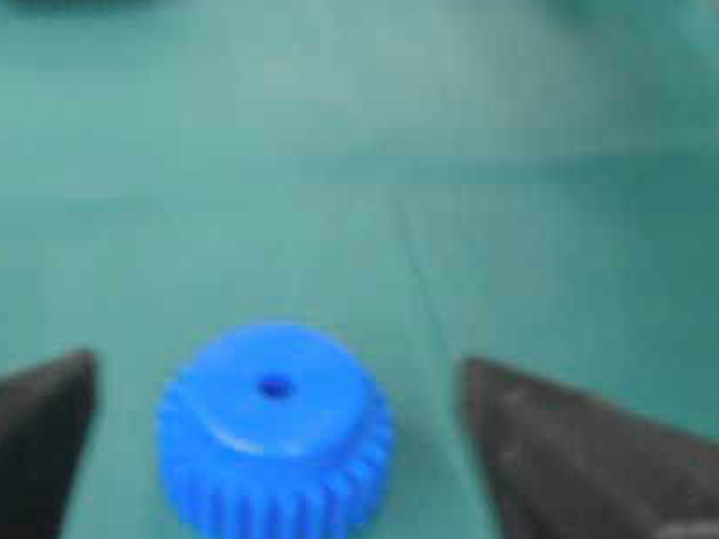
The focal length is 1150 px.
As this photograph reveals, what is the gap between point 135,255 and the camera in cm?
49.3

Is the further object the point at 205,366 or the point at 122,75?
the point at 122,75

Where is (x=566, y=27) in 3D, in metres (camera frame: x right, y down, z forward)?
(0.116, -0.136, 0.665)

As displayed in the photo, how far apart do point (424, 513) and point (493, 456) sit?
0.253 meters

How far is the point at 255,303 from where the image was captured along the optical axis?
47.5 cm

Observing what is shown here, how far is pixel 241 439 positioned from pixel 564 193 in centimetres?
24.5

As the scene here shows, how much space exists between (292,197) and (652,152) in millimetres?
180

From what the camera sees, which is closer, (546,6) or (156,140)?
(156,140)

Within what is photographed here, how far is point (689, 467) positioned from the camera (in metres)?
0.108

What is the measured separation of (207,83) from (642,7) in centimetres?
26.2

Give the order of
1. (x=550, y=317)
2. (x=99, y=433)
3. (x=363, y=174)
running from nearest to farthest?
(x=99, y=433), (x=550, y=317), (x=363, y=174)

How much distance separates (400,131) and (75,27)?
0.197 meters

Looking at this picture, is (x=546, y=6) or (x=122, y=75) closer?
(x=122, y=75)

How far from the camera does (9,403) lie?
12.2cm

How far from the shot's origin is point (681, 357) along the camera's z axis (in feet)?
1.526

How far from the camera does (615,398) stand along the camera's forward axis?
445 mm

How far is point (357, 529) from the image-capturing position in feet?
1.273

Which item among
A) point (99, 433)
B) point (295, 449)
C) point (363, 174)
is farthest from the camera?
point (363, 174)

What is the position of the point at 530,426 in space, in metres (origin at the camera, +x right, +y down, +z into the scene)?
(0.019, 0.018, 0.130)

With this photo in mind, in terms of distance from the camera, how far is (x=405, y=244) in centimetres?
51.0

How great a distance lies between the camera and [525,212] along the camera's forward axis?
0.533 metres

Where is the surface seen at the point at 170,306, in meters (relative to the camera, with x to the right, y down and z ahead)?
(-0.078, 0.015, 0.470)

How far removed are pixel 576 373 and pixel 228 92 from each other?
24.6 cm
